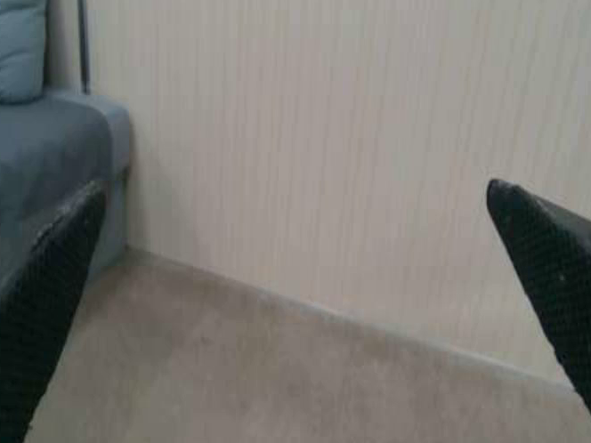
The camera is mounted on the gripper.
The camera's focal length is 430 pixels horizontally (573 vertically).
farther from viewpoint pixel column 141, row 441 vs pixel column 456, row 387:
pixel column 456, row 387
pixel column 588, row 97 camera distance (centimeters):
72.7
pixel column 201, row 51 depth value (centimeters):
86.9
pixel column 246, row 43 camera depth (centimeters):
84.0
measured depth of pixel column 388, row 311 (centimeters):
93.9
